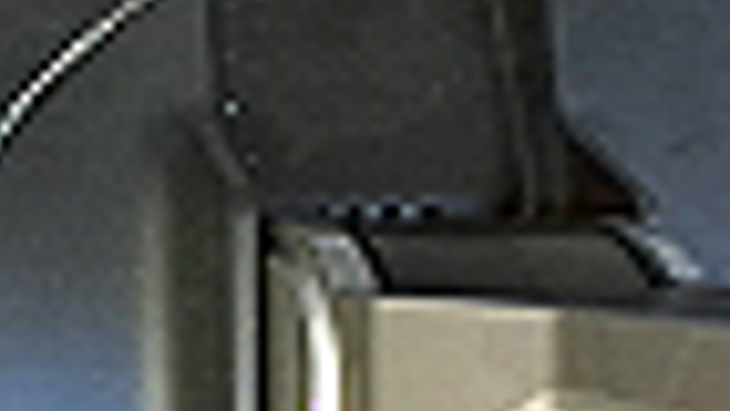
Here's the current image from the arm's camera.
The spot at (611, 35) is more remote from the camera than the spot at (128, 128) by 14 centimetres.
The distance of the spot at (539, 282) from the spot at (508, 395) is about 11 centimetres.
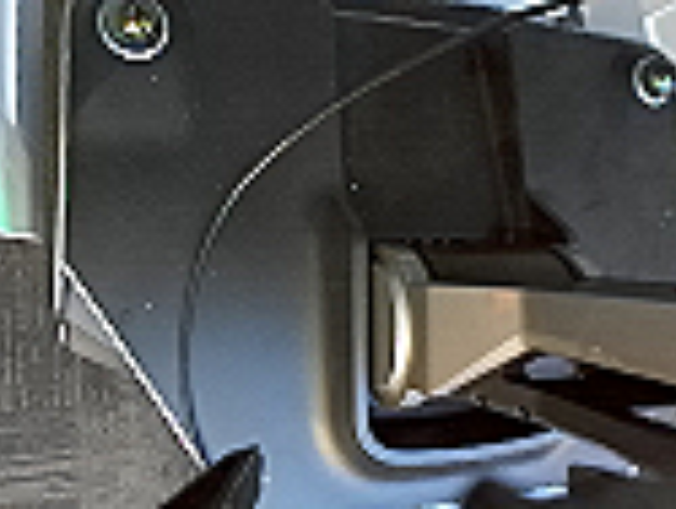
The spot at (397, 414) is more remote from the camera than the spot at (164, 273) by 7 centimetres.
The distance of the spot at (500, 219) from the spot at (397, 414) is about 22 centimetres.
